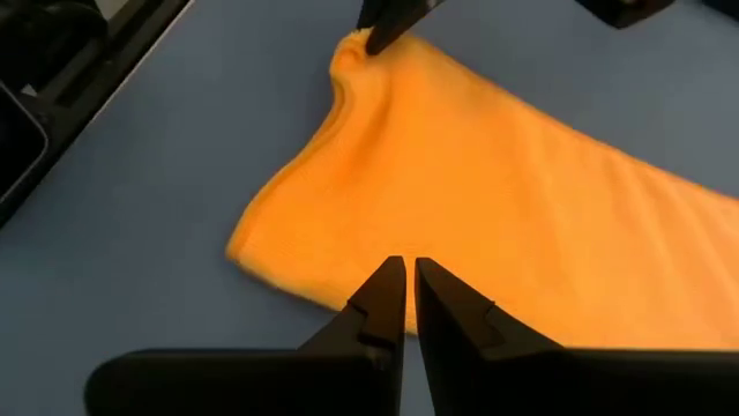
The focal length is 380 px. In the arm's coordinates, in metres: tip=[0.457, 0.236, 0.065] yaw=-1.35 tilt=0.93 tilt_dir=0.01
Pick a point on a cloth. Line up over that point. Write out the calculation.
Cloth: pixel (440, 173)
Spot straight below the gripper: (362, 319)
Error right in the image ≈ 0.040 m
Error up in the image ≈ 0.078 m
Image right, in the arm's axes = (cos(yaw), sin(yaw)) = (cos(-1.35), sin(-1.35)) = (0.219, -0.976)
Image up, in the arm's axes = (-sin(yaw), cos(yaw)) = (0.976, 0.219)
Move = error right · image right + error up · image up = 0.040 · (0.219, -0.976) + 0.078 · (0.976, 0.219) = (0.085, -0.022) m
Goal = tip + move = (0.457, 0.236) + (0.085, -0.022) = (0.542, 0.214) m
Distance to move = √(0.085² + (-0.022)²) = 0.088 m
Lined up before the move (within 0.02 m)? 0.088 ≥ 0.02, so no
